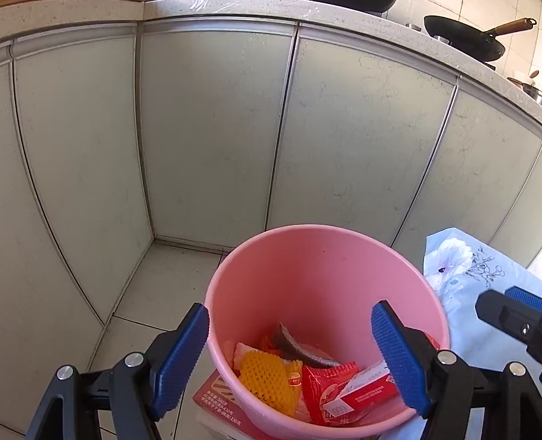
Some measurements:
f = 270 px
camera to the kitchen cupboards near (217, 133) distance pls
Give it in meters.
About 0.622 metres
Give me the direct distance from the kitchen cupboards near (217, 133) to the grey scrap near (294, 345). Give it in meters.
About 0.506 metres
From where the camera stands, is the grey scrap near (294, 345) or pixel (507, 222) closer?
The grey scrap near (294, 345)
Give me the depth of the red-and-white carton near (363, 393). Give it in meters.
About 0.198 metres
